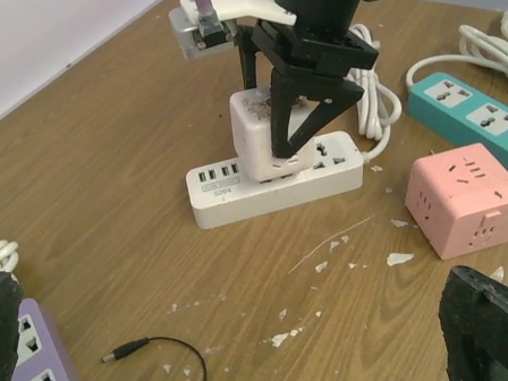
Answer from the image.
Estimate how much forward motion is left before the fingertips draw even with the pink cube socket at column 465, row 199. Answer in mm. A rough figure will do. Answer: about 195 millimetres
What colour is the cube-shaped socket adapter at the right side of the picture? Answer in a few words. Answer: Salmon pink
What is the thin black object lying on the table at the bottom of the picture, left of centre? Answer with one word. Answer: Cable
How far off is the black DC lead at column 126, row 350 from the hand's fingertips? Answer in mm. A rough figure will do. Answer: about 274 millimetres
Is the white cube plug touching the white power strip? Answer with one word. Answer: Yes
